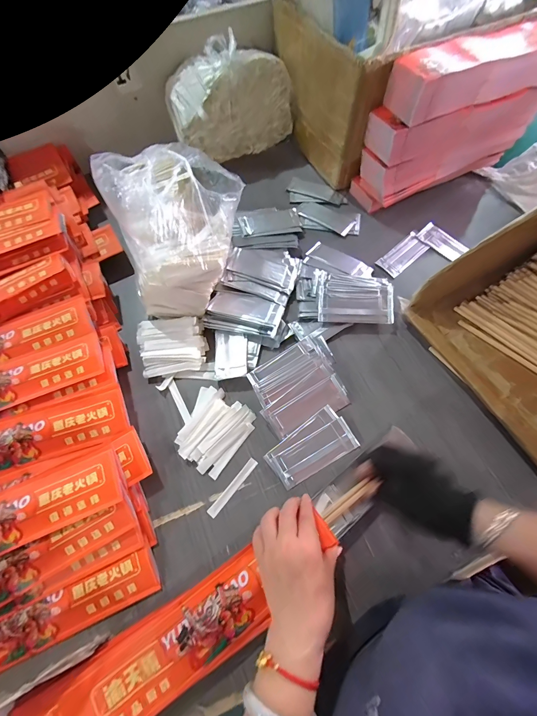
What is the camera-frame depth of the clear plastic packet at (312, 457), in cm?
42.4
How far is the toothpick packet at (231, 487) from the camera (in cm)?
41.5
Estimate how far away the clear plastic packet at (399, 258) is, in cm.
56.3
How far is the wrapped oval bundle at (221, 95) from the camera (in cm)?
62.7
